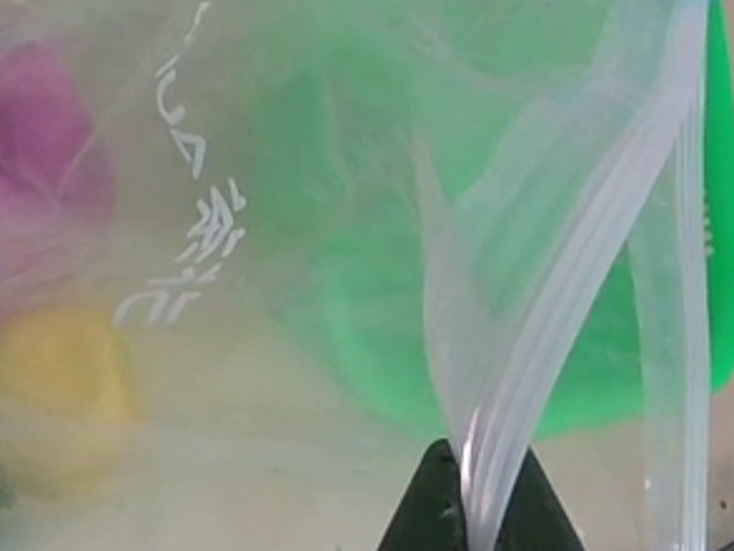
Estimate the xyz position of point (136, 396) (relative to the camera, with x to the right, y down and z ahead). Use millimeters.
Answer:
(-79, 41, 354)

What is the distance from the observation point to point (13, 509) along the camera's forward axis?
1.122 ft

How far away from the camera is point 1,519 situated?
0.339 m

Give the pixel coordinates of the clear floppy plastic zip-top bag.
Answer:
[246,128]

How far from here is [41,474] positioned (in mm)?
346

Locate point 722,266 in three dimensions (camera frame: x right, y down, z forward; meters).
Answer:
(0.176, -0.004, 0.473)

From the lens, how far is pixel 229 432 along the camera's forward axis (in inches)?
14.88

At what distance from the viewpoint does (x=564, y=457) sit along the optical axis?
522 millimetres

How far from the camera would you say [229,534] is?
1.268 feet

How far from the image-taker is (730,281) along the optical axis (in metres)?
0.463

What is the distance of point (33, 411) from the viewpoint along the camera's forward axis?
34.0 centimetres
